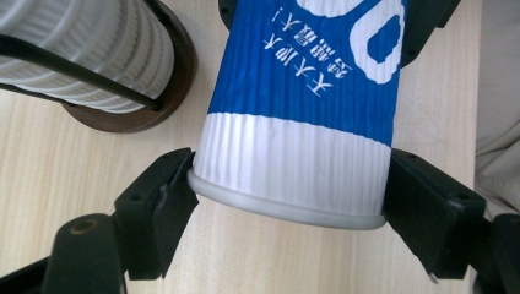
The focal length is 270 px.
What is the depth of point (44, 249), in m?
0.201
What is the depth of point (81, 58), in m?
0.116
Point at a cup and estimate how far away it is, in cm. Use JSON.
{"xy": [301, 110], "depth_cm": 6.0}
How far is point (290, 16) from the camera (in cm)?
6.1
